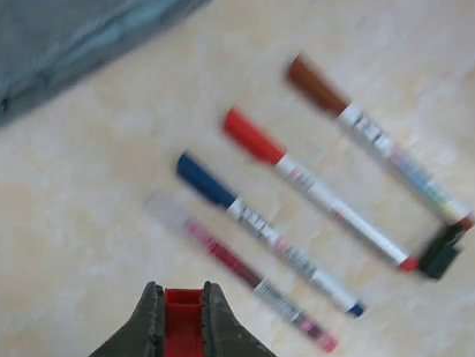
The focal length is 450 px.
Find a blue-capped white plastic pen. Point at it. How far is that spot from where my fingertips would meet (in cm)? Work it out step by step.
Where the fingertips would meet: at (187, 297), depth ≈ 14.9 cm
Blue-capped white plastic pen: at (195, 175), depth ≈ 26.8 cm
Ahead = object depth - fingertip depth = 26.8 - 14.9 = 11.9 cm
Right of the fingertips ≈ 0.5 cm
Down from the fingertips ≈ -5.7 cm
Straight-line distance = √(ahead² + right² + down²) = √(11.9² + 0.5² + (-5.7)²) = 13.2 cm
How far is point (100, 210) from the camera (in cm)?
28.2
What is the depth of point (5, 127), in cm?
28.6
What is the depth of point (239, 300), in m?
0.276
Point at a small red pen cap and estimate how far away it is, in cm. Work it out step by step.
Location: (239, 127)
Opposite edges: (226, 115), (277, 161)
Apparent size = √((277 - 226)² + (161 - 115)²) = 69 px
Real size ≈ 4.0 cm
Depth = focal length · real size / apparent size = 450 · 4.0 / 69 = 26.1 cm
